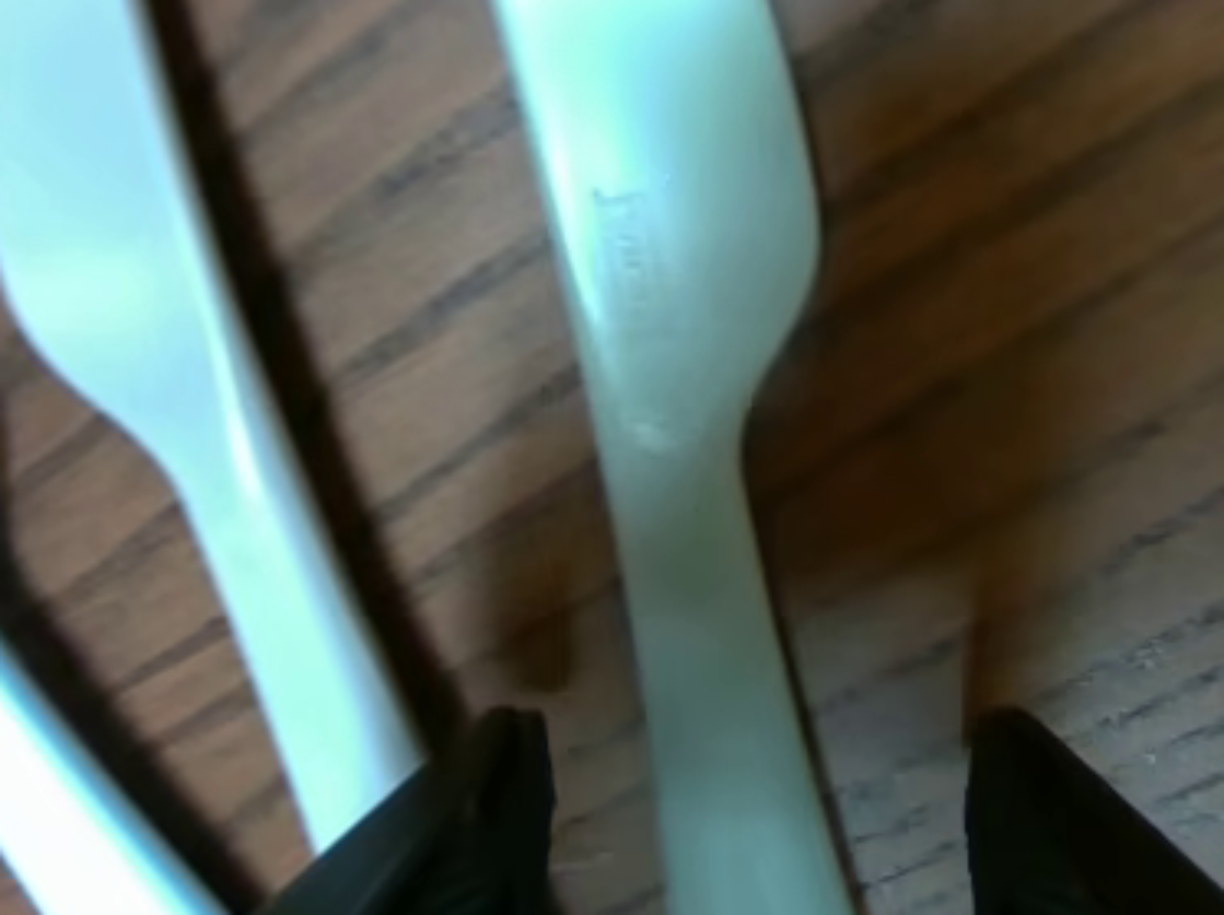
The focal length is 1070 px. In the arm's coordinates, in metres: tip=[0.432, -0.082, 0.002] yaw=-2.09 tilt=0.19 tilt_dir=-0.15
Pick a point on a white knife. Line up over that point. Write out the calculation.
White knife: pixel (90, 214)
Where the gripper would land: (745, 705)
Error right in the picture ≈ -0.059 m
Error up in the picture ≈ 0.046 m
Picture right, in the arm's axes = (cos(yaw), sin(yaw)) = (cos(-2.09), sin(-2.09)) = (-0.496, -0.868)
Picture up, in the arm's axes = (-sin(yaw), cos(yaw)) = (0.868, -0.496)
Move = error right × picture right + error up × picture up = -0.059 × (-0.496, -0.868) + 0.046 × (0.868, -0.496) = (0.069, 0.028) m
New position = tip + move = (0.432, -0.082) + (0.069, 0.028) = (0.501, -0.054) m
Distance to move = √(0.069² + 0.028²) = 0.074 m
Lined up already (within 0.02 m)? 0.074 ≥ 0.02, so no
